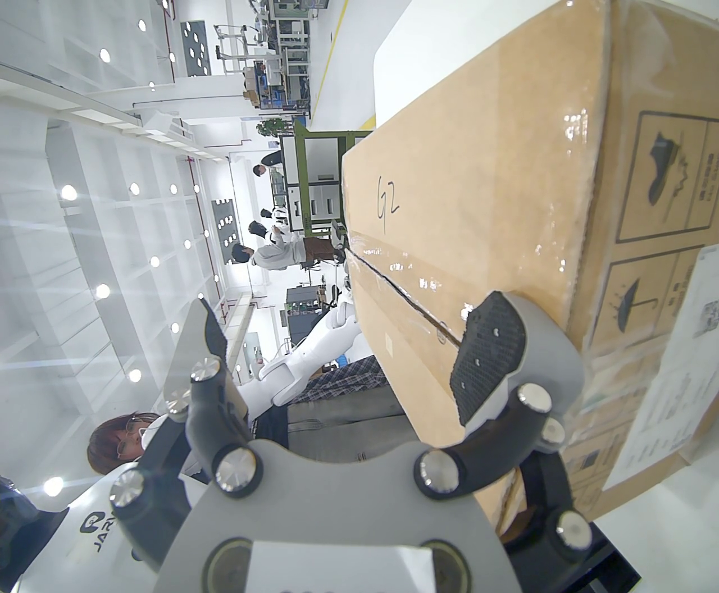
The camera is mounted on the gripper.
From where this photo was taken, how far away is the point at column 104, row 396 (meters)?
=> 3.930 m
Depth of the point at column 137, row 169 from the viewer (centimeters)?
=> 458.6 cm
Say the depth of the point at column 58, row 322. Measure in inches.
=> 133.0 in
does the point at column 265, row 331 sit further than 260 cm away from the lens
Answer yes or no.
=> yes
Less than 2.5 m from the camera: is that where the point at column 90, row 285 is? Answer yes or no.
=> no
